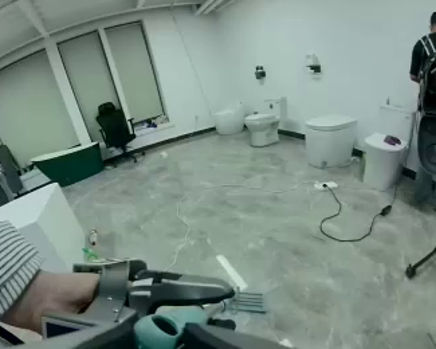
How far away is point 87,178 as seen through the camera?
10.315ft

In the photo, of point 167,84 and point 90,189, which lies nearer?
point 90,189

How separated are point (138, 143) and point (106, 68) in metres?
1.638

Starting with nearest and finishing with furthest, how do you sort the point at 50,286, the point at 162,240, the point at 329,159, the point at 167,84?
1. the point at 50,286
2. the point at 162,240
3. the point at 329,159
4. the point at 167,84

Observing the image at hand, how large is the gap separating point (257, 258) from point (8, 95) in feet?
16.002

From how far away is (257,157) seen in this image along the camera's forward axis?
2.881 meters

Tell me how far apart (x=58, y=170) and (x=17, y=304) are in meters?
3.723

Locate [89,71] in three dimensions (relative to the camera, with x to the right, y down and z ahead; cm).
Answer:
(-232.7, -215.3, 337.2)

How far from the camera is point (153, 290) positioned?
0.179m

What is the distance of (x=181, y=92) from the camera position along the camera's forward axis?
4.321m

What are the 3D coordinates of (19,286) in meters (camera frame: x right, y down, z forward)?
(-0.177, 0.096, 0.107)

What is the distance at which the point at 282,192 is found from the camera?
1935mm

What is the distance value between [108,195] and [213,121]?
278.9 cm

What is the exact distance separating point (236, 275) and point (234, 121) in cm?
352.7

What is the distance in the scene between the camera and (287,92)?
3.454 metres

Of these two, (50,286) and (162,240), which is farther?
(162,240)

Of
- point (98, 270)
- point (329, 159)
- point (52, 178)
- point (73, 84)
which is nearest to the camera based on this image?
point (98, 270)

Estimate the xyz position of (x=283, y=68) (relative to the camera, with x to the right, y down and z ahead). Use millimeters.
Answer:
(1103, -1724, 3325)

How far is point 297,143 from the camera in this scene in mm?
3346

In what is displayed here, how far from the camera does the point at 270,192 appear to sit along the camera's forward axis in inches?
77.24

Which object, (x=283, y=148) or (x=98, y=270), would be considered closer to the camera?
(x=98, y=270)

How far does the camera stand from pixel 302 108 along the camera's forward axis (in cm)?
331.1

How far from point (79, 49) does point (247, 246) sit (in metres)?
4.464
